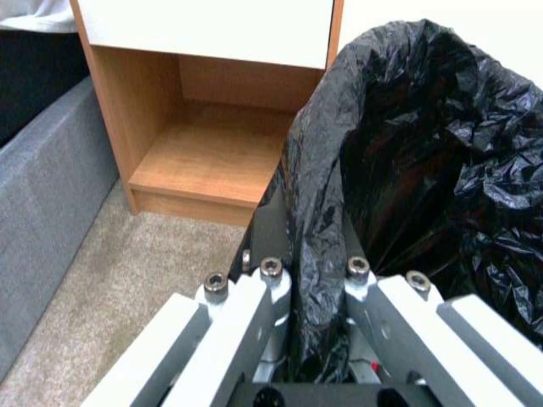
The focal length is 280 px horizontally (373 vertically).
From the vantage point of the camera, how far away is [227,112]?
75.0 centimetres

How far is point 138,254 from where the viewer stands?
545 millimetres

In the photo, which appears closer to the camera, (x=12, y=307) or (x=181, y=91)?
(x=12, y=307)

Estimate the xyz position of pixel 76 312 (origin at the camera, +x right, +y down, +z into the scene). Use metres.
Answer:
(-0.332, 0.144, 0.467)

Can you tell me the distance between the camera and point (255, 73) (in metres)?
0.733

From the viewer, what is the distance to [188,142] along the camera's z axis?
2.177 feet

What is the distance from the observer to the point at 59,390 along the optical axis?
1.296ft

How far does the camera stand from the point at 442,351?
62 millimetres

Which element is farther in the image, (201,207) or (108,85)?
(201,207)

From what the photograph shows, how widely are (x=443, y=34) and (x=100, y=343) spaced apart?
0.525 metres

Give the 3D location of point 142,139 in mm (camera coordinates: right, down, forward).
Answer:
(-284, -103, 608)

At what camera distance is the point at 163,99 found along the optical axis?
0.680 metres

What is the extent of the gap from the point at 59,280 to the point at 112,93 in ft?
0.888

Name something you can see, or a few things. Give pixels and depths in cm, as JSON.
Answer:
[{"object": "crinkled black bag", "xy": [317, 225], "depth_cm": 9.9}]

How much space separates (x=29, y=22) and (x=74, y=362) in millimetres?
393

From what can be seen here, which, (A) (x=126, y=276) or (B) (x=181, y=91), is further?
(B) (x=181, y=91)

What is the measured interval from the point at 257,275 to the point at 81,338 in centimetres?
48.4

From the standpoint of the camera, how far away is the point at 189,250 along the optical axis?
560 millimetres
